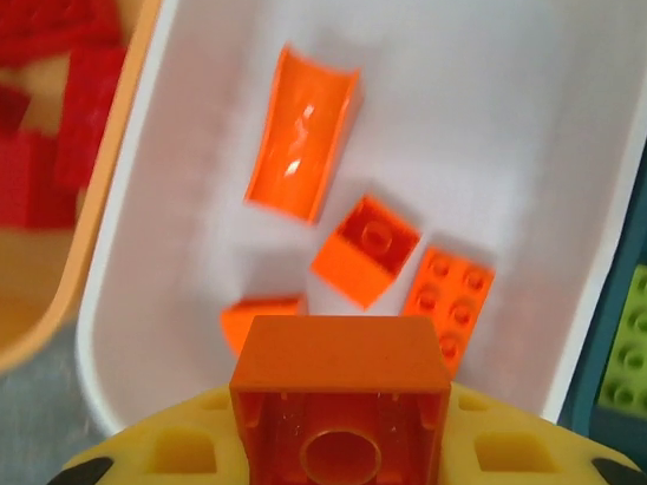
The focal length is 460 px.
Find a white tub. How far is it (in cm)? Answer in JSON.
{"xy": [497, 60], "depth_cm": 20.8}
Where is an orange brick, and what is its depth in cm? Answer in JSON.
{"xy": [344, 410], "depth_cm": 7.0}
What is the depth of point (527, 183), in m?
0.205
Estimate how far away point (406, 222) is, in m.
0.212
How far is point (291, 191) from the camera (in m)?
0.198
